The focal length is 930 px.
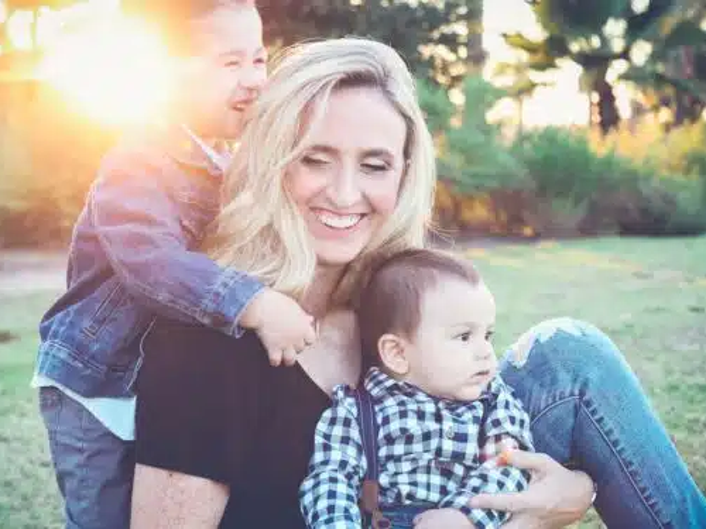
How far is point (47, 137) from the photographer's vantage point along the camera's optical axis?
12.9m

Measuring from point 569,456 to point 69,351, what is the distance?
1198 mm

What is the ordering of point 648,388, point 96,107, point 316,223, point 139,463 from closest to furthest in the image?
point 139,463
point 316,223
point 648,388
point 96,107

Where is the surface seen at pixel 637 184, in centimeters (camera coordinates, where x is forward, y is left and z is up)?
(1652, -497, 141)

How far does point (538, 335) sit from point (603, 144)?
16.6 m

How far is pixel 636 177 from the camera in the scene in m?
16.5

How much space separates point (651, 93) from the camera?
1279 inches

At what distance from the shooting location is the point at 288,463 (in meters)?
1.79

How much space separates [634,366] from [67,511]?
5.01 meters

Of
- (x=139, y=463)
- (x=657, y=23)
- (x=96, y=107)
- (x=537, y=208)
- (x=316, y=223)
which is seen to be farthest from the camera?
(x=657, y=23)

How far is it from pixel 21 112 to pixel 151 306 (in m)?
13.0

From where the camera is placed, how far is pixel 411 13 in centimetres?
2197

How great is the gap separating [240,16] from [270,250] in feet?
2.77

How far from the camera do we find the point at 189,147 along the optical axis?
2309mm

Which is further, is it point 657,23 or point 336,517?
point 657,23

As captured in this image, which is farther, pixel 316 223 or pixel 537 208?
pixel 537 208

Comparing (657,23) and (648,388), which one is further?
(657,23)

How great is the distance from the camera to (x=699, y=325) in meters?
7.91

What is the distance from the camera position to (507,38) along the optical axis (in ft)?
85.7

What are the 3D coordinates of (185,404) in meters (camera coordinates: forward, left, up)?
(1.63, 0.30, -0.25)

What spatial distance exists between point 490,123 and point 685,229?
3.90 metres

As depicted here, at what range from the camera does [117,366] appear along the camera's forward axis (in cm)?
211

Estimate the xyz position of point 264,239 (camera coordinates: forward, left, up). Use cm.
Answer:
(196, 19, 5)
